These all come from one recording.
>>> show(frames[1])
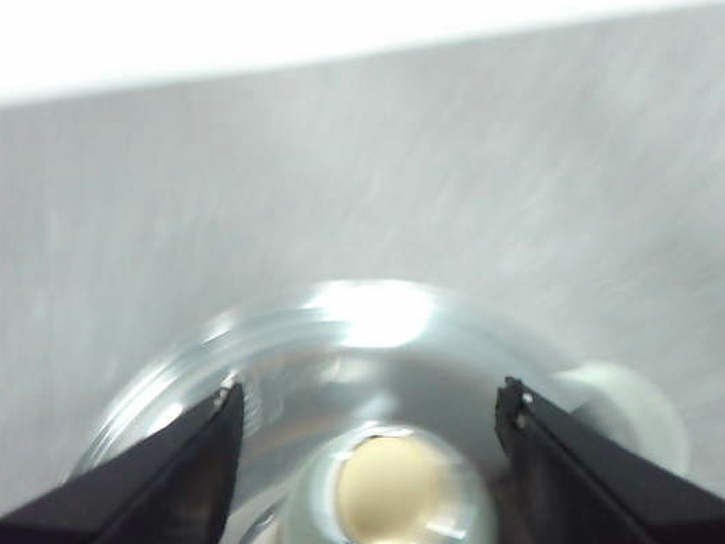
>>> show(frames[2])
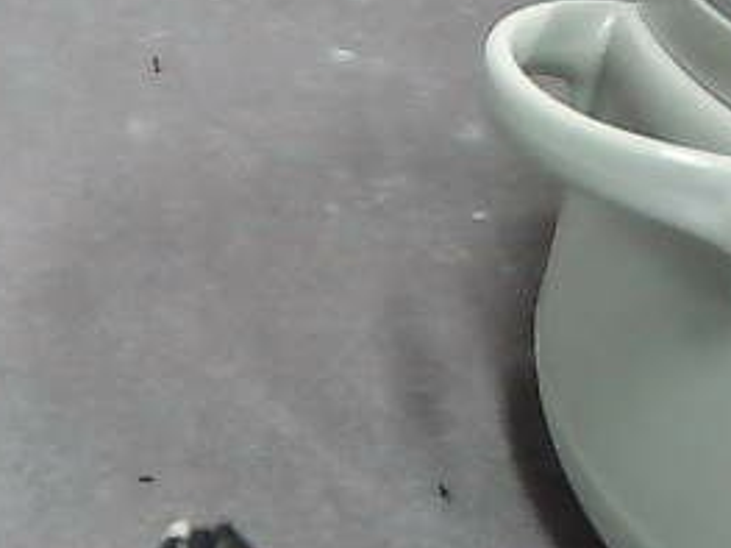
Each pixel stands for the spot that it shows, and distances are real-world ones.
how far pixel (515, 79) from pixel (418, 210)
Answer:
about 21 cm
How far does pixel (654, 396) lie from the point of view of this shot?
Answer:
about 25 cm
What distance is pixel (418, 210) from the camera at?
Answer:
about 42 cm
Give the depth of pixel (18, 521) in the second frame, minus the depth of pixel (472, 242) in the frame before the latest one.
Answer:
-21 cm
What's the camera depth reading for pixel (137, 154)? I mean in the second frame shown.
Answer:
about 44 cm
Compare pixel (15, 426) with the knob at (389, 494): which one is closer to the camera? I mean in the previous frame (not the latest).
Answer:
the knob at (389, 494)
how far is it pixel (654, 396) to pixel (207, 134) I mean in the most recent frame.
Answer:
about 25 cm
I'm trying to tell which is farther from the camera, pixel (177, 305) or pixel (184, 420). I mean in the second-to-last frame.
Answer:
pixel (177, 305)
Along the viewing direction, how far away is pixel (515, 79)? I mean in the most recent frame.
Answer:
about 22 cm
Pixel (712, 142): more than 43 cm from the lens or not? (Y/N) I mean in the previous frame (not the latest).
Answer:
Y
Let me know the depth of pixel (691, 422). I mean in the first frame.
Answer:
about 41 cm
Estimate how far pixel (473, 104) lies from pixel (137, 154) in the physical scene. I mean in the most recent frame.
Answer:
about 13 cm
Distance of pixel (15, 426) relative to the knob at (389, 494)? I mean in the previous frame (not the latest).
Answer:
about 30 cm
